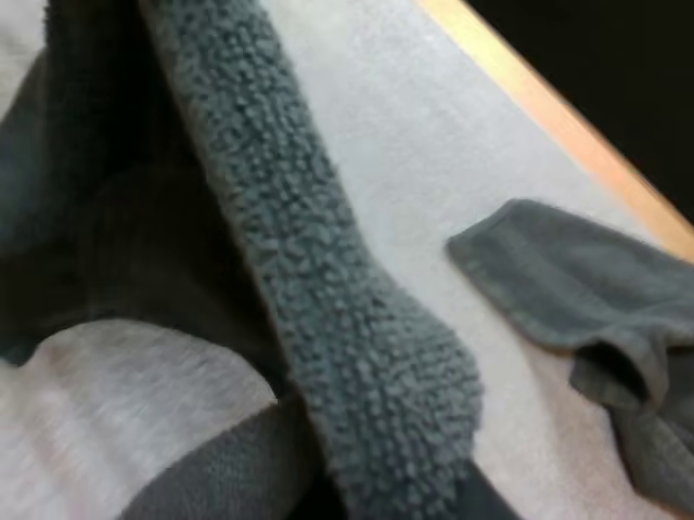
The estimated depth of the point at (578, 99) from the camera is 78 cm.
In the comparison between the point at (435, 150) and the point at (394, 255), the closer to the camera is the point at (394, 255).
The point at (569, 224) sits 57 cm from the camera.
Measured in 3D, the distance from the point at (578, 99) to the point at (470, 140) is 24 cm.
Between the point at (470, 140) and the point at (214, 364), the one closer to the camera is the point at (214, 364).
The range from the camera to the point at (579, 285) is 54 cm.
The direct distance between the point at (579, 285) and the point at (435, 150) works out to 17 cm.
